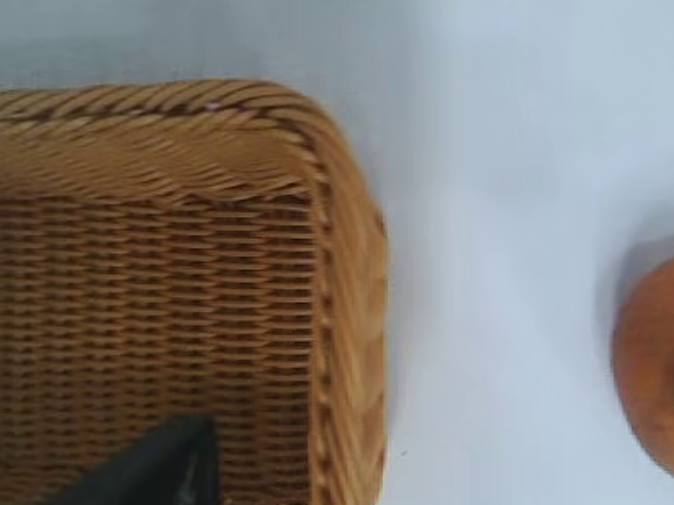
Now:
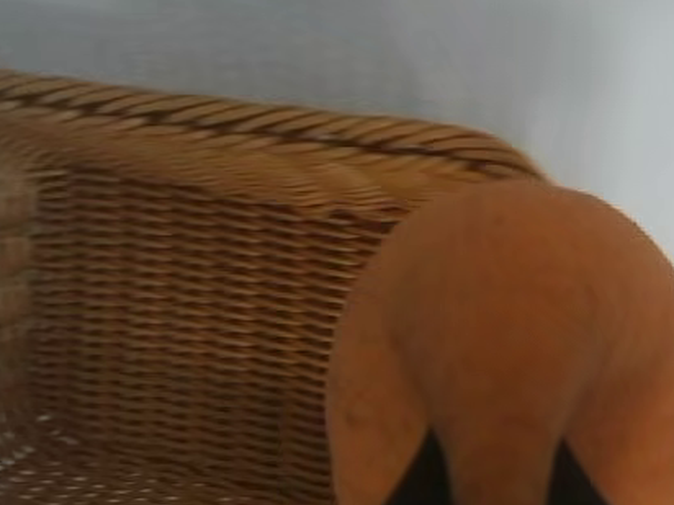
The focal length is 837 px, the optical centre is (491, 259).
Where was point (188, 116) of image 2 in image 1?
[13, 111]
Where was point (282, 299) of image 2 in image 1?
[150, 292]
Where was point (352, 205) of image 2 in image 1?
[201, 187]
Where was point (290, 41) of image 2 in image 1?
[139, 52]
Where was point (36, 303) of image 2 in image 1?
out of view
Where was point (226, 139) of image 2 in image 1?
[46, 126]
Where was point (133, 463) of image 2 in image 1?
[28, 472]
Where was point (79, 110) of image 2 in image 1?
out of view
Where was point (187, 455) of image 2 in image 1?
[78, 458]
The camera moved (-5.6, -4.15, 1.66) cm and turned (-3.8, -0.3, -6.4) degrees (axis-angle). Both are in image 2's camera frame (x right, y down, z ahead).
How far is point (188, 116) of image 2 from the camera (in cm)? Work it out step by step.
In image 1: (13, 111)
Lens distortion: small
Corrected for the turn = (13, 111) rotated by (3.8, 0.3, 6.4) degrees = (34, 0)
Parallax in x = 34 − 188 = -154 px
Pixels from centre = 34 − 491 = -457 px
Depth = (focal length × move right − pixels from centre × move ahead) / parallax = (837 × (-5.6) − (-457) × 1.66) / (-154) = (-4687.2 − (-758.62)) / (-154) = -3928.58 / (-154) = 25.5 cm
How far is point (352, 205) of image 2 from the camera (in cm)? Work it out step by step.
In image 1: (201, 187)
Lens distortion: small
Corrected for the turn = (201, 187) rotated by (3.8, 0.3, 6.4) degrees = (216, 99)
Parallax in x = 216 − 352 = -136 px
Pixels from centre = 216 − 491 = -275 px
Depth = (focal length × move right − pixels from centre × move ahead) / parallax = (837 × (-5.6) − (-275) × 1.66) / (-136) = (-4687.2 − (-456.5)) / (-136) = -4230.7 / (-136) = 31.1 cm
